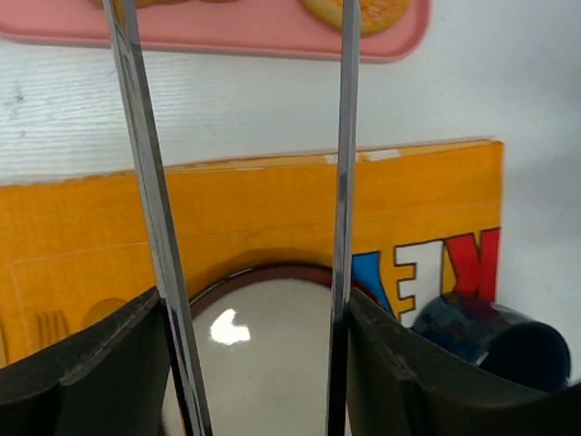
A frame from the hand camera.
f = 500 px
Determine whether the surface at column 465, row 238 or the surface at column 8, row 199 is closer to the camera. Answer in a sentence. Checking the surface at column 465, row 238 against the surface at column 8, row 199, the one with less depth is the surface at column 8, row 199.
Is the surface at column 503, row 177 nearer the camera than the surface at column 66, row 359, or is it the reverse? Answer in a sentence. In this photo, of the surface at column 503, row 177 and the surface at column 66, row 359, the one closer to the camera is the surface at column 66, row 359.
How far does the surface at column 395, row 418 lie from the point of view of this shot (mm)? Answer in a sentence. The surface at column 395, row 418 has a depth from the camera of 82 mm.
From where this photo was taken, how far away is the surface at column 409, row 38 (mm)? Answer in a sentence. The surface at column 409, row 38 sits 369 mm from the camera.
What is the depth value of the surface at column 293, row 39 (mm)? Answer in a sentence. In camera coordinates, the surface at column 293, row 39 has a depth of 345 mm.
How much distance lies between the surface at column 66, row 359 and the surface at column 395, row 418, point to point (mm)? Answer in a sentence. A string stretched from the surface at column 66, row 359 to the surface at column 395, row 418 would measure 58 mm.
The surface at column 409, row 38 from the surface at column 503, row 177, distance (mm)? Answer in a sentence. The real-world distance between the surface at column 409, row 38 and the surface at column 503, row 177 is approximately 134 mm.
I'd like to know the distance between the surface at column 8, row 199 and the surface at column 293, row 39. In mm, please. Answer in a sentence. Between the surface at column 8, row 199 and the surface at column 293, row 39, the distance is 213 mm.
